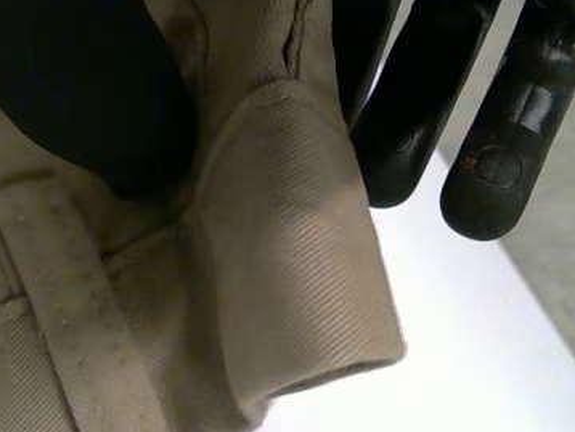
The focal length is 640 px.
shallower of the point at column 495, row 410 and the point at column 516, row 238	the point at column 495, row 410
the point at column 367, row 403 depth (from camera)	29.8 centimeters
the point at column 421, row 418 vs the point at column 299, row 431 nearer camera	the point at column 299, row 431
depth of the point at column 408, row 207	47.0 centimeters
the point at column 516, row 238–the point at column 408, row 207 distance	17.9 centimeters
